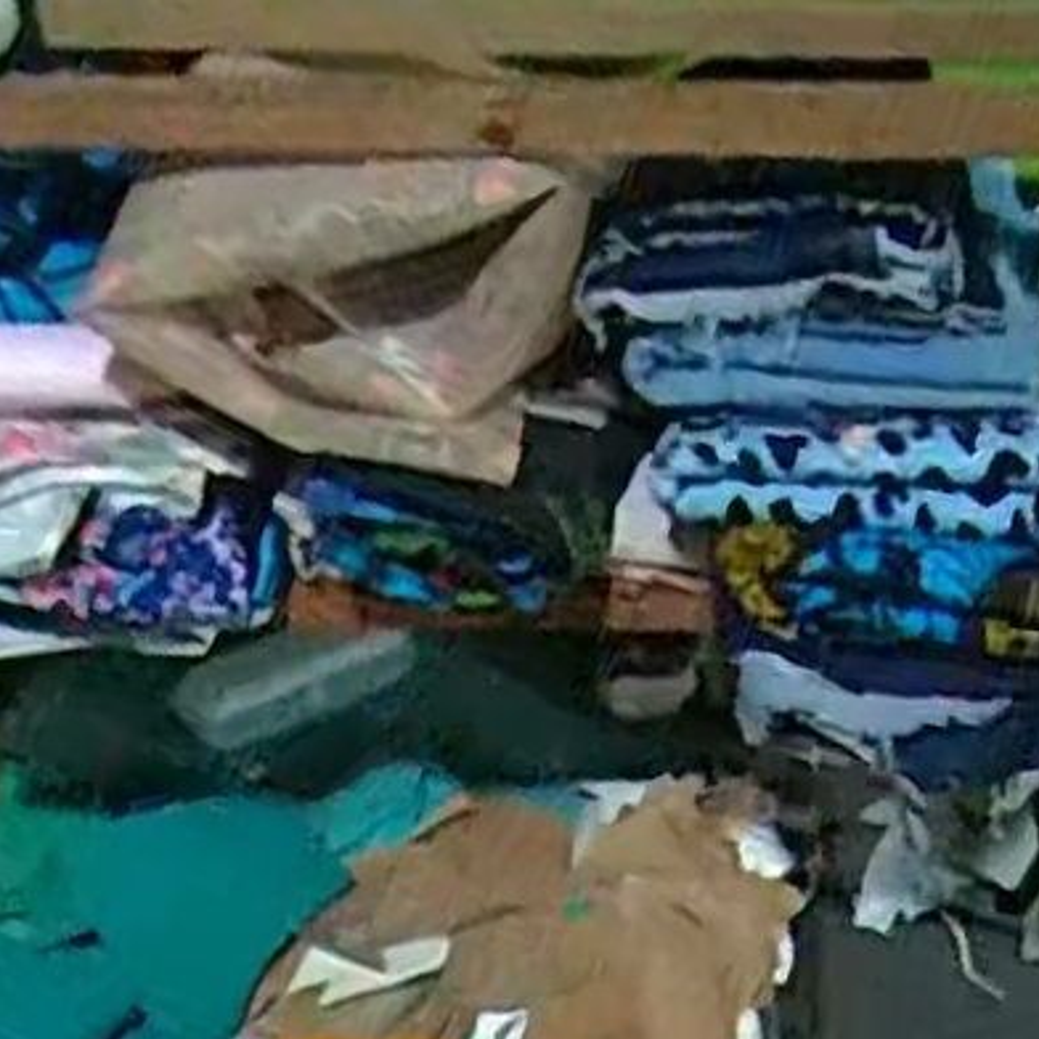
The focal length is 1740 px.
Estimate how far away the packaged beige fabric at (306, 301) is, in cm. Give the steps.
Edges: (82, 314), (574, 314)
True span ~ 21.7 cm
Span in pixels = 574 - 82 = 492 px
Depth = focal length * true span / span in pixels = 1740 * 21.7 / 492 = 76.7 cm
